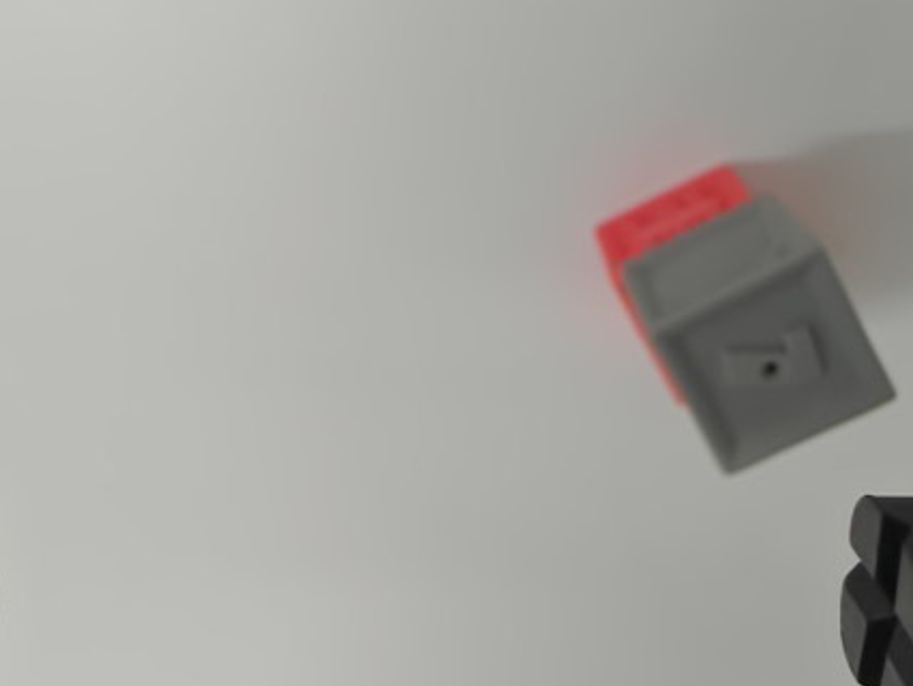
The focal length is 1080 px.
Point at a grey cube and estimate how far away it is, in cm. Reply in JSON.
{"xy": [753, 326], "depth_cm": 30.9}
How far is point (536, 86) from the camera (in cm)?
39.4
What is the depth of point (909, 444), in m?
0.441
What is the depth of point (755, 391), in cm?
31.3
